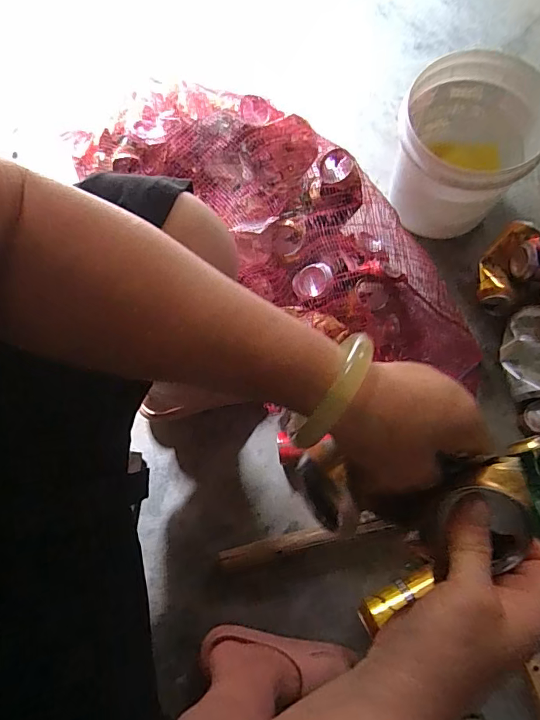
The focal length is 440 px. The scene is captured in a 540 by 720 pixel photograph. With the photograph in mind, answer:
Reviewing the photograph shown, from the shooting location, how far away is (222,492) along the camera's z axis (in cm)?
74.2

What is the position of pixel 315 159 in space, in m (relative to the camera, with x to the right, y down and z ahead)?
(0.076, -0.342, 0.768)

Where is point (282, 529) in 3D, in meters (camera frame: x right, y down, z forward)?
(0.019, 0.277, 0.713)

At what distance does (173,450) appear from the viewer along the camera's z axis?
760 mm

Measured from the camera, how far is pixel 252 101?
76.0 cm

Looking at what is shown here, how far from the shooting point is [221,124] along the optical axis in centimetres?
73.3

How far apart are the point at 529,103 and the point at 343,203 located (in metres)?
0.349

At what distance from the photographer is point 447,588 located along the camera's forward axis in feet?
0.740

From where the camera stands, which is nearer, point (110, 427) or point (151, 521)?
point (110, 427)

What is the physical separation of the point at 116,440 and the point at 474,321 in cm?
66.0

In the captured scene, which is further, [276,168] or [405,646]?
[276,168]

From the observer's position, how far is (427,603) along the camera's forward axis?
224 millimetres

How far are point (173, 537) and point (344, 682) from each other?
21.48 inches

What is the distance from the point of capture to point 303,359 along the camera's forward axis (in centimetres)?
23.1

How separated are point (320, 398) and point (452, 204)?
659 mm

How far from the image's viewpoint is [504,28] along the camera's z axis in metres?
1.046

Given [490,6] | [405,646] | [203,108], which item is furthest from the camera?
[490,6]

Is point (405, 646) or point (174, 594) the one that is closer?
point (405, 646)

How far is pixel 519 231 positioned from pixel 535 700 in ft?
2.438

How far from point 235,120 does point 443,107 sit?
38.4 centimetres

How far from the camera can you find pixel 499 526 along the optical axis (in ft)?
0.838

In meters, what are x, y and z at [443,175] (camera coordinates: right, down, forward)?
(0.267, -0.285, 0.698)

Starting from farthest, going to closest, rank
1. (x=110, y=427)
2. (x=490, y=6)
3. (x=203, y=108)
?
(x=490, y=6)
(x=203, y=108)
(x=110, y=427)
